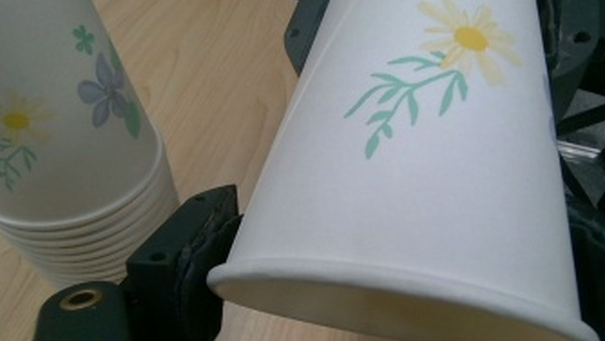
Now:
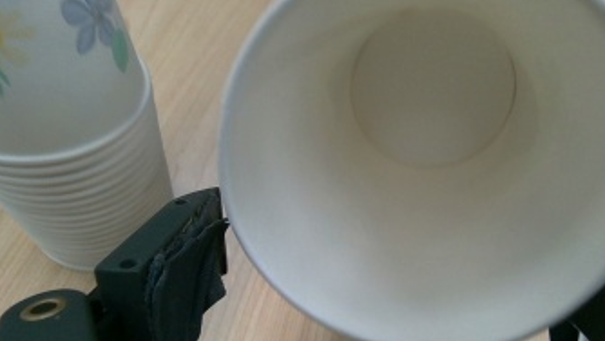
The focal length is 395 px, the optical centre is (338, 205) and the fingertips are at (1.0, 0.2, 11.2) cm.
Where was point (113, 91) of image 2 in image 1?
[126, 156]
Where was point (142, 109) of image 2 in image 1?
[155, 170]
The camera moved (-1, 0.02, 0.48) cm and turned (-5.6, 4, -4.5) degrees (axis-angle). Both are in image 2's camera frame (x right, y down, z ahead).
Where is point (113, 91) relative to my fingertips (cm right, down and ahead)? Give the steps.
Match in image 1: (126, 156)
Lens distortion: small
Without the rotation = (126, 156) rotated by (5.6, -4, 4.5) degrees = (91, 95)
Shift in x = 91 - 113 = -22 px
Pixels from centre = 91 - 338 = -247 px
Depth = (focal length * move right - pixels from centre * move ahead) / shift = (395 * (-1) - (-247) * 0.48) / (-22) = (-395 - (-118.56)) / (-22) = -276.44 / (-22) = 12.6 cm
Right of the camera = (x - centre x) * depth / focal length = (113 - 338) * 12.6 / 395 = -7.2 cm
Down from the camera = (y - centre y) * depth / focal length = (91 - 205) * 12.6 / 395 = -3.6 cm
Offset = (right, down, depth) - fingertips = (-7.2, -3.6, 12.6) - (1.0, 0.2, 11.2) = (-8.2, -3.8, 1.4) cm
If I closed now, would that point be between the fingertips? no
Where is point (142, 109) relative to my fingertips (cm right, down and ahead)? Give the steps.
Match in image 1: (155, 170)
Lens distortion: small
Without the rotation = (155, 170) rotated by (5.6, -4, 4.5) degrees = (122, 112)
Shift in x = 122 - 142 = -20 px
Pixels from centre = 122 - 338 = -216 px
Depth = (focal length * move right - pixels from centre * move ahead) / shift = (395 * (-1) - (-216) * 0.48) / (-20) = (-395 - (-103.68)) / (-20) = -291.32 / (-20) = 14.6 cm
Right of the camera = (x - centre x) * depth / focal length = (142 - 338) * 14.6 / 395 = -7.2 cm
Down from the camera = (y - centre y) * depth / focal length = (109 - 205) * 14.6 / 395 = -3.5 cm
Offset = (right, down, depth) - fingertips = (-7.2, -3.5, 14.6) - (1.0, 0.2, 11.2) = (-8.2, -3.7, 3.4) cm
If I closed now, would that point be between the fingertips? no
